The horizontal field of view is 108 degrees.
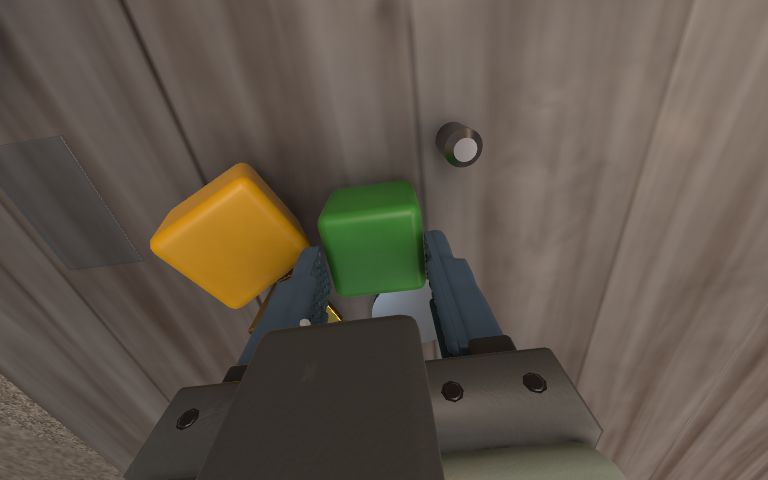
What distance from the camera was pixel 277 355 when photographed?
0.165ft

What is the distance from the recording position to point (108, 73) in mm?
155

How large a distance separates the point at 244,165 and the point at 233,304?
0.076 metres

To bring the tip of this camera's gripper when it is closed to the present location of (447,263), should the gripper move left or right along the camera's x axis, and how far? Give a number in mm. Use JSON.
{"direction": "right", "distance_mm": 32}

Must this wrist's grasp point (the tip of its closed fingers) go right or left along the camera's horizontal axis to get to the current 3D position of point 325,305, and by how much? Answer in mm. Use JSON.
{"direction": "left", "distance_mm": 25}

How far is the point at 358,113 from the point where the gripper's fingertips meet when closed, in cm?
8.6

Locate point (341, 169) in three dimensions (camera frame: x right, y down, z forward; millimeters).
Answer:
(-27, -45, 181)

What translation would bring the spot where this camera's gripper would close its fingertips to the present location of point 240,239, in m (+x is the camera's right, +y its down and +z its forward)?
(-0.065, -0.011, -0.020)

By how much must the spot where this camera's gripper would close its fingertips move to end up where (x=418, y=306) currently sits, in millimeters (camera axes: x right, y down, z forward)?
(33, 43, 74)

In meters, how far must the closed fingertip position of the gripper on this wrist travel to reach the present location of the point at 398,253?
0.014

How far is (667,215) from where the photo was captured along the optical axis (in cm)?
19.9

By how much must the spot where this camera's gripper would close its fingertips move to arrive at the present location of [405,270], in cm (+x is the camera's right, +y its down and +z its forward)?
(1.7, 0.6, 0.0)

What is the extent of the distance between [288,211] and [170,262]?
0.066 metres

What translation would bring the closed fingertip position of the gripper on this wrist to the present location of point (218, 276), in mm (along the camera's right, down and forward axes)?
(-77, 7, -17)

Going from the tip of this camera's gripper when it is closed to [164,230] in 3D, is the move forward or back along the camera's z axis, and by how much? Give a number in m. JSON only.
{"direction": "back", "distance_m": 0.031}

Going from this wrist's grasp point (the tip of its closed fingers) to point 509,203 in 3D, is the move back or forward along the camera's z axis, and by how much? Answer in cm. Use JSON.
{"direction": "forward", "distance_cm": 3.6}

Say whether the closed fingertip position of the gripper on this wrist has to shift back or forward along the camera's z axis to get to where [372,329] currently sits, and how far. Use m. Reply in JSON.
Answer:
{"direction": "back", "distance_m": 0.105}

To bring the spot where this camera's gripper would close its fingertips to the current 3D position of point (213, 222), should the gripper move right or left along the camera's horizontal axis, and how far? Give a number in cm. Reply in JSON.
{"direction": "left", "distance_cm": 7.3}

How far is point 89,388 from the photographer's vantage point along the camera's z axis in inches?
11.27

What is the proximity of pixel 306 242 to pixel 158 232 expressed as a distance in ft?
0.215
